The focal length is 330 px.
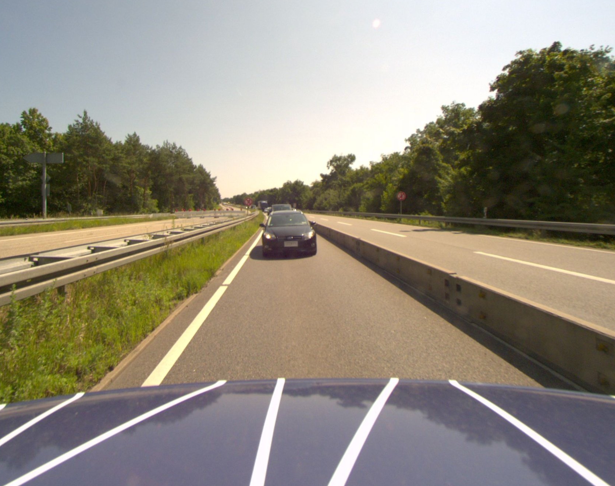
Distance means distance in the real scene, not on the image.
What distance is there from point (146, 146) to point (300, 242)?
2287 inches

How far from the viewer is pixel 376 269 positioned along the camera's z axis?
875cm

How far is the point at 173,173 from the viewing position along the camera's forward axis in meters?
70.8

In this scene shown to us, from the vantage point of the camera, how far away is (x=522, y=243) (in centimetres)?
1432

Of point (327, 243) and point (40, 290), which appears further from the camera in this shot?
point (327, 243)

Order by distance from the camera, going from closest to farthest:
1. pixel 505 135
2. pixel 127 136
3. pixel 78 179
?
pixel 505 135 < pixel 78 179 < pixel 127 136

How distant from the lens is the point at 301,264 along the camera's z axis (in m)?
10.2

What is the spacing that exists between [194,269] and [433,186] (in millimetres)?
36488

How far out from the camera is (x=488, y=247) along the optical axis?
44.0ft

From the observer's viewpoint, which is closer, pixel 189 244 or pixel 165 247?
pixel 165 247

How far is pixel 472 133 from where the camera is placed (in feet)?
74.4

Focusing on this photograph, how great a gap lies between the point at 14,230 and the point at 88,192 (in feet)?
139

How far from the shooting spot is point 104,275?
4.76 meters

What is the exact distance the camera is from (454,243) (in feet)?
47.9

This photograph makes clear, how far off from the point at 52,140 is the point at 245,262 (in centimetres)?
5834

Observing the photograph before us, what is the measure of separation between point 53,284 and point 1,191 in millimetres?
55818

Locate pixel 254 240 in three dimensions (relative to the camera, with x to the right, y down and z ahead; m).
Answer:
(-2.87, -0.18, 17.65)

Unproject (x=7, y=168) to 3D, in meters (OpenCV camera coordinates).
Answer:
(-40.46, -9.92, 41.25)

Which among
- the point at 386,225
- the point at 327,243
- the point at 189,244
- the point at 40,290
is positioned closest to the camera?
the point at 40,290

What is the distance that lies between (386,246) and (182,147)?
71607mm

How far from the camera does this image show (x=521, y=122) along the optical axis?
2263cm

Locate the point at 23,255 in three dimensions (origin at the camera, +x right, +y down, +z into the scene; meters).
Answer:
(-8.65, 0.40, 9.59)

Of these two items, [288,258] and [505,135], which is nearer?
[288,258]
